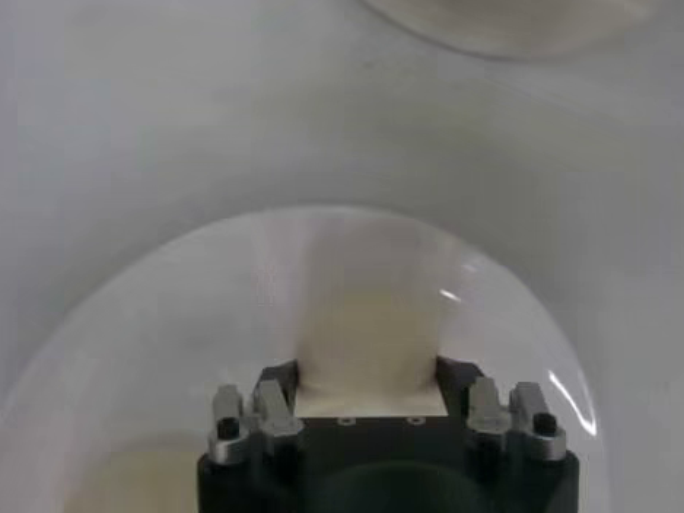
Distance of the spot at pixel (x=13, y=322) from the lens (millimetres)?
Roughly 222 mm.

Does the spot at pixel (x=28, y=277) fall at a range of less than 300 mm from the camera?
Yes

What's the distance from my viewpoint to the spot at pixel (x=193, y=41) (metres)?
Close to 0.240 m.

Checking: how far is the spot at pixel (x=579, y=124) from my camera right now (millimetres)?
I'd say 284 mm.

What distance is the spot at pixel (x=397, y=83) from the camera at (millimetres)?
About 261 mm.

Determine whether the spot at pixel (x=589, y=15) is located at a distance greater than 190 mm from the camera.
Yes

